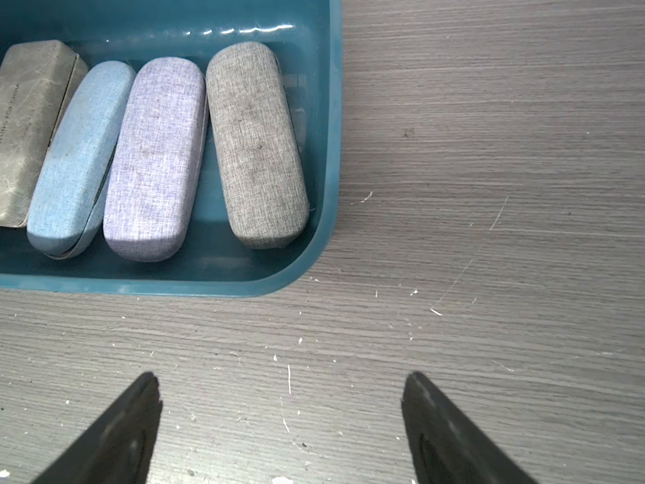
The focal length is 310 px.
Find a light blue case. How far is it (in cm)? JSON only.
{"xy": [68, 203], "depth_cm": 22.1}
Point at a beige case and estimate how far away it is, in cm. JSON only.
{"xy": [40, 74], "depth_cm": 25.7}
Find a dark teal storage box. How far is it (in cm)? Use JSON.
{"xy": [135, 5], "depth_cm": 27.9}
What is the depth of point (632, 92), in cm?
22.5
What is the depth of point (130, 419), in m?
0.078
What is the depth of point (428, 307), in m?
0.211
